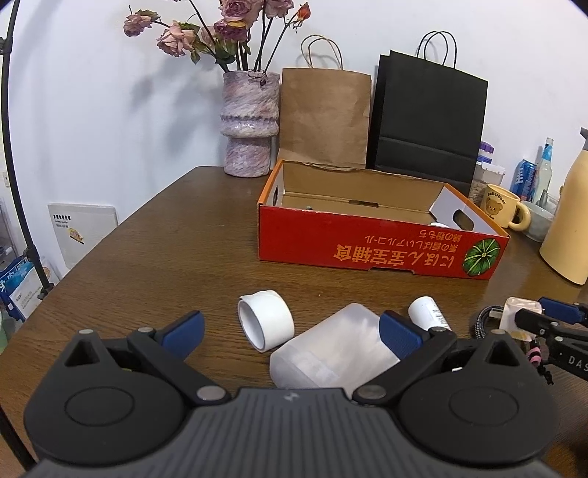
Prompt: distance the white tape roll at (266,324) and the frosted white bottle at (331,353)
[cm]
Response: about 5 centimeters

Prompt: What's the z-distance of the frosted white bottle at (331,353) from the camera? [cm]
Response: about 16 centimeters

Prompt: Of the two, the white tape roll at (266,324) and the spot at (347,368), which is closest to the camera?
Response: the spot at (347,368)

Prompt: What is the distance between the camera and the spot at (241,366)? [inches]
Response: about 8 inches

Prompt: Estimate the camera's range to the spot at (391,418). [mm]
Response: about 50 millimeters

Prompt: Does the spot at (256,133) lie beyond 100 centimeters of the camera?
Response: no

